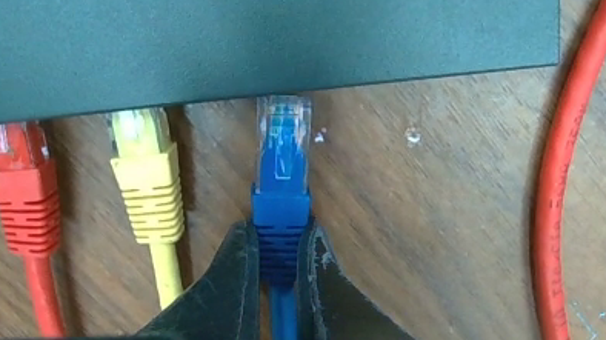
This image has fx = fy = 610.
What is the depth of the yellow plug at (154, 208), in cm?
13.6
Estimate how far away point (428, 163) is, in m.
0.145
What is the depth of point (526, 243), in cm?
14.9
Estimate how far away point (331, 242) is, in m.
0.152
